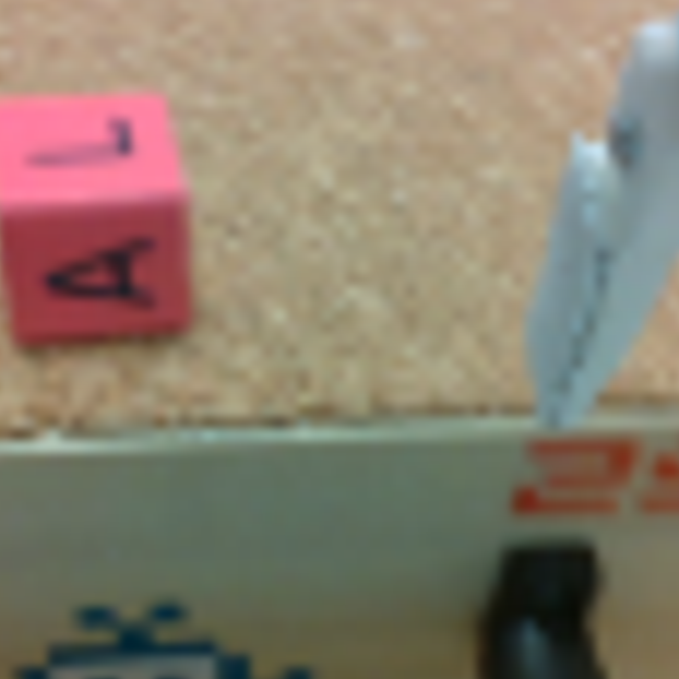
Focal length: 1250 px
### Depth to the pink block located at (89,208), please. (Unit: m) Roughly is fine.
Around 0.23 m

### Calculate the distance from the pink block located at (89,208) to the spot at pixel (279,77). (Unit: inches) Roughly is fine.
Around 4 in

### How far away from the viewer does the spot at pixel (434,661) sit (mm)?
Around 325 mm

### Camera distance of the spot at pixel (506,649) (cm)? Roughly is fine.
Around 29 cm

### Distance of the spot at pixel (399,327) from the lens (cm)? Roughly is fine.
Around 26 cm

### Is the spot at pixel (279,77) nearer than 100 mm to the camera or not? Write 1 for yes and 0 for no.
0

